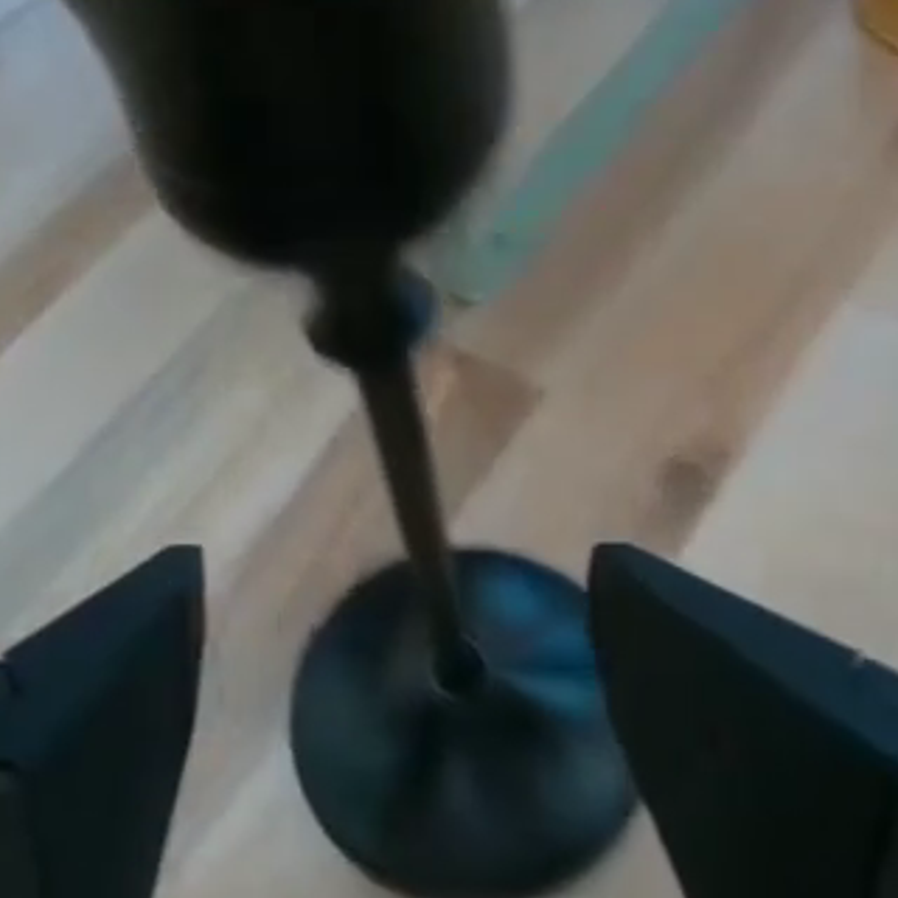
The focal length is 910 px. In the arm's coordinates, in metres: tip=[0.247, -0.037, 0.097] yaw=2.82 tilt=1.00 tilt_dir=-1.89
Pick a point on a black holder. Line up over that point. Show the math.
Black holder: pixel (461, 764)
Where the gripper would land: (377, 803)
Error right in the picture: about 0.018 m
Error up in the picture: about 0.007 m
Picture right, in the arm's axes = (cos(yaw), sin(yaw)) = (cos(2.82), sin(2.82)) = (-0.949, 0.316)
Picture up, in the arm's axes = (-sin(yaw), cos(yaw)) = (-0.316, -0.949)
Move = error right * picture right + error up * picture up = 0.018 * (-0.949, 0.316) + 0.007 * (-0.316, -0.949) = (-0.019, -0.001) m
Target = tip + move = (0.247, -0.037) + (-0.019, -0.001) = (0.228, -0.038) m
Distance to move = sqrt((-0.019)^2 + (-0.001)^2) = 0.019 m
Lined up before the move (within 0.02 m)? 0.019 < 0.02, so yes
